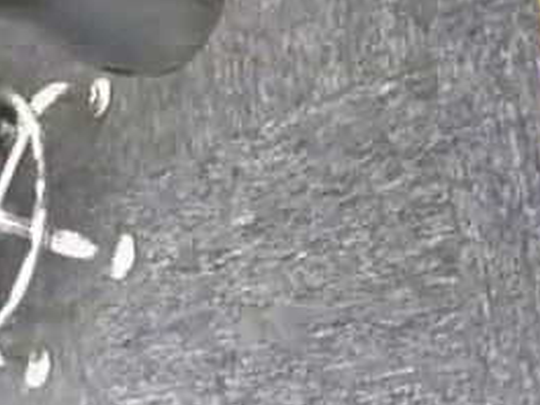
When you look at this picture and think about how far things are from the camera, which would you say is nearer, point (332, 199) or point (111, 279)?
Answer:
Point (332, 199)
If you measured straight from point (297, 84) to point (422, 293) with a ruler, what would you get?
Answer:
9.5 inches
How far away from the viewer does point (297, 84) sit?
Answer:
32.8 inches
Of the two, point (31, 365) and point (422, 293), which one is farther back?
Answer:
Point (31, 365)
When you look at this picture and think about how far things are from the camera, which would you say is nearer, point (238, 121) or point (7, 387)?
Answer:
Point (238, 121)
